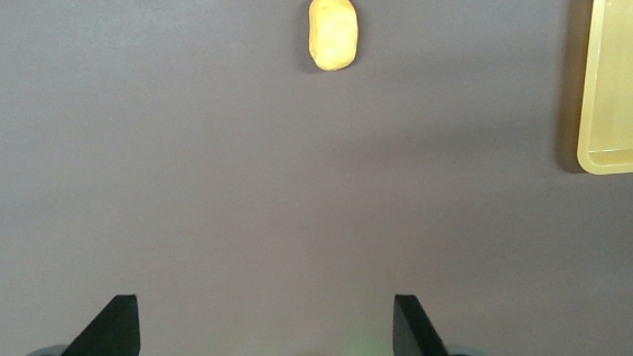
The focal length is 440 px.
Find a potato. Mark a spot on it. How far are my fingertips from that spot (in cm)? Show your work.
Where the fingertips would meet: at (267, 324), depth ≈ 16.4 cm
Potato: at (332, 15), depth ≈ 50.6 cm
Forward = object depth − fingertip depth = 50.6 − 16.4 = 34.2 cm
Right of the fingertips ≈ 5.4 cm
Down from the fingertips ≈ -23.2 cm
Total distance = √(forward² + right² + down²) = √(34.2² + 5.4² + (-23.2)²) = 41.7 cm
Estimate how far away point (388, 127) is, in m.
0.58
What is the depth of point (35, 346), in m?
0.69
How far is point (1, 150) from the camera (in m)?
0.61
